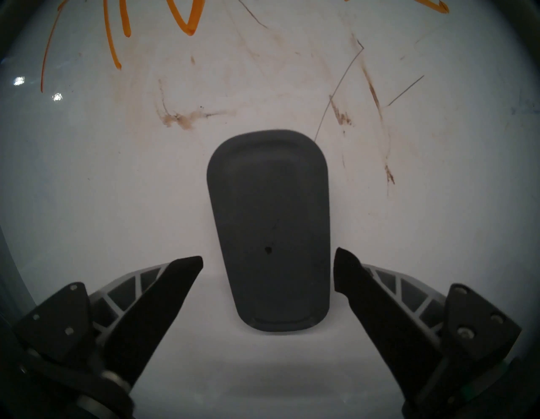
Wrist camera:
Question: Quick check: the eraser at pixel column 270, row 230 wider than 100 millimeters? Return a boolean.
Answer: False

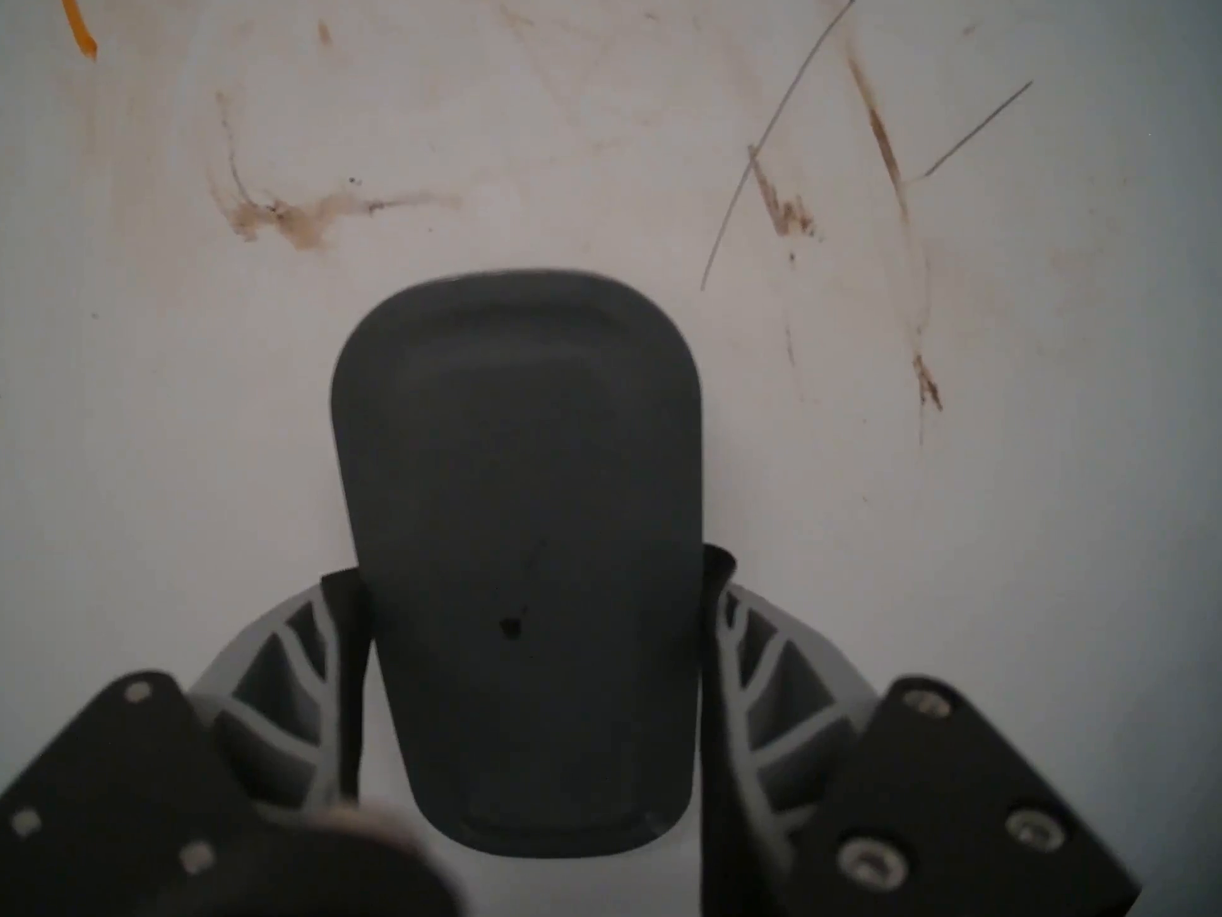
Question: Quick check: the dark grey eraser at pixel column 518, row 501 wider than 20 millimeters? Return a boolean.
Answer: True

